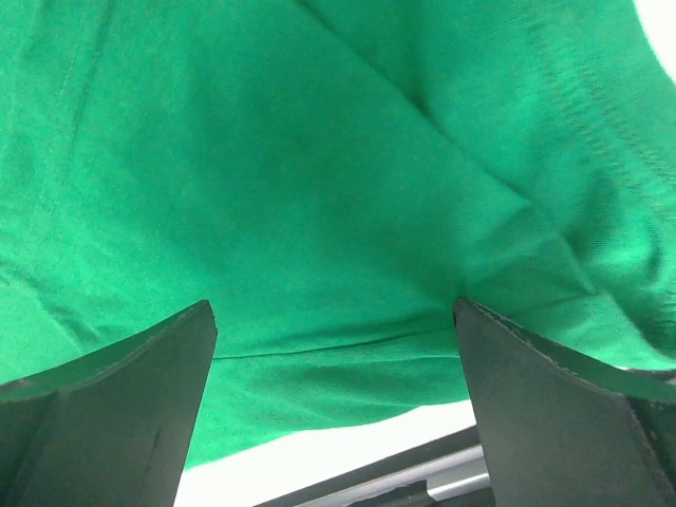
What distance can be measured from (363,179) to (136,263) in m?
0.111

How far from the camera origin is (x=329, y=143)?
0.143 meters

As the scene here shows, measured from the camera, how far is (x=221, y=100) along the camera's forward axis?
0.144 m

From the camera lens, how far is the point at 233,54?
0.134m

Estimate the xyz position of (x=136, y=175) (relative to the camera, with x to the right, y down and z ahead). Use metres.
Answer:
(-0.083, -0.033, 0.167)

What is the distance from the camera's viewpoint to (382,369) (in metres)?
0.185

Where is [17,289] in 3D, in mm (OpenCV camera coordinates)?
(-166, 17, 211)

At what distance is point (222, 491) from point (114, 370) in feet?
0.821

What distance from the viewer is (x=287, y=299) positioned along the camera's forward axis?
0.175m

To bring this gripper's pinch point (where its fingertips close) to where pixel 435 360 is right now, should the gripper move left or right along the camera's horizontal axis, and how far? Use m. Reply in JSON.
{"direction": "right", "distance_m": 0.042}

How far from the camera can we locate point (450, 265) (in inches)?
5.95

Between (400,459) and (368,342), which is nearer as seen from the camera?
(368,342)

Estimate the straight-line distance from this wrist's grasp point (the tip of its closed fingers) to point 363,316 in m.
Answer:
0.024

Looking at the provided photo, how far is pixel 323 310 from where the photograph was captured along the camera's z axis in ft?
0.566

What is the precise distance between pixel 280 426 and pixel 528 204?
0.559 feet

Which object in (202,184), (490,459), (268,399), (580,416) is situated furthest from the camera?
(268,399)

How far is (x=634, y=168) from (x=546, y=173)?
24 millimetres

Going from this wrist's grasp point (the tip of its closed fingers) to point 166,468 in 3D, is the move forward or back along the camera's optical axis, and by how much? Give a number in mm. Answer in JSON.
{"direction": "back", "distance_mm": 43}

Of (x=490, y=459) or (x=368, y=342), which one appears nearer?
(x=490, y=459)

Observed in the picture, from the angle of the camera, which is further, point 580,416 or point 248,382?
point 248,382

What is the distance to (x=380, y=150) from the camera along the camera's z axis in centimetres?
13.9

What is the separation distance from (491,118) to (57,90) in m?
0.162

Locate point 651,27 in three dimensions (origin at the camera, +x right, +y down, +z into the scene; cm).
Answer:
(7.9, -5.8, 10.5)

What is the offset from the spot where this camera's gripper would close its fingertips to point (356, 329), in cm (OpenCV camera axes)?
(0.8, 1.2, 2.4)

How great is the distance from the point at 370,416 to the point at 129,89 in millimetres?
177

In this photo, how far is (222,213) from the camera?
0.541 feet

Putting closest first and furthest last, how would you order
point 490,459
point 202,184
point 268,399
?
point 490,459 → point 202,184 → point 268,399
